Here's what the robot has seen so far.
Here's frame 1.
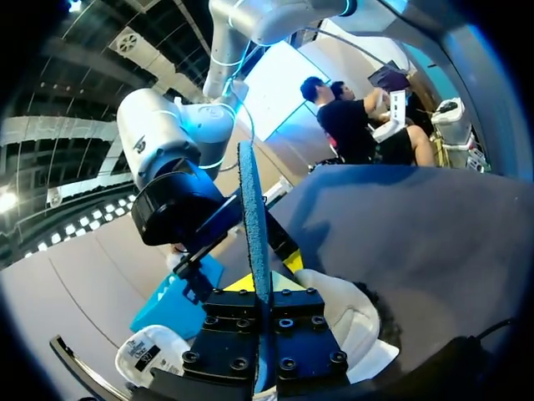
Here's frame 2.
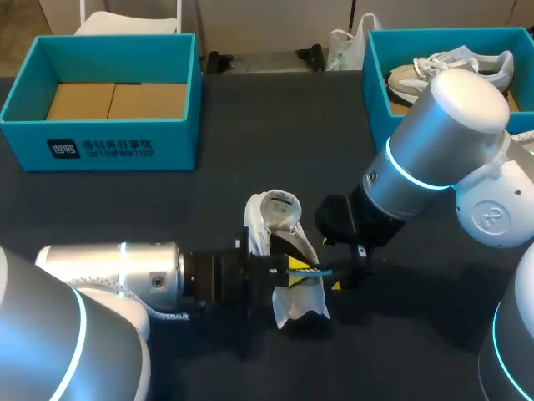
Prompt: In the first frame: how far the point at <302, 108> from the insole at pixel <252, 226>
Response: 2027 millimeters

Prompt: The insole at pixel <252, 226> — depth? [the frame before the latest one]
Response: 84 millimeters

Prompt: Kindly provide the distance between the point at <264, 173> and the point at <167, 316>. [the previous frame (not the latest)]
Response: 2025 millimeters

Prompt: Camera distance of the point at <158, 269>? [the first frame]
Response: 1947 millimeters

